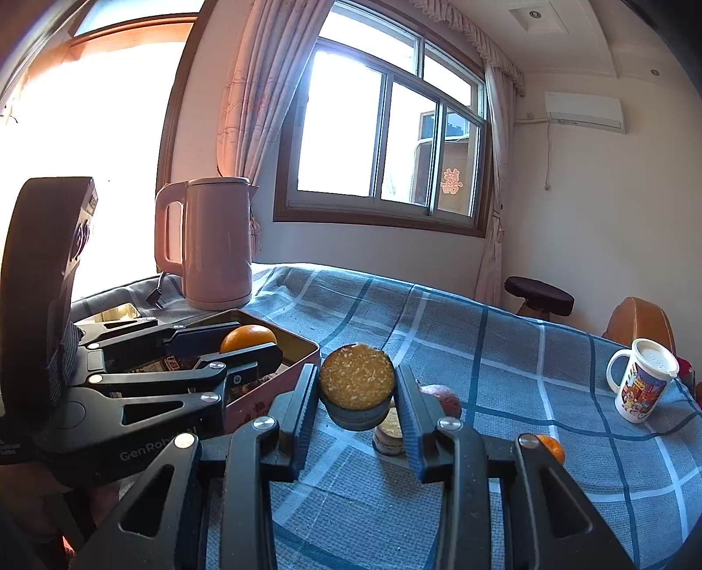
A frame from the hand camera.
Work out how far the point at (133, 335) is from the camera's viewpoint.
=> About 11.9 centimetres.
Find the depth of the point at (410, 149).
=> About 157.2 centimetres.
The point at (569, 277) is how far from the point at (235, 340)?
=> About 252.3 centimetres.
Quick one: depth of the point at (569, 277)?
=> About 176.7 centimetres.
How far back from the lens is the point at (556, 399)?
=> About 26.4 centimetres.
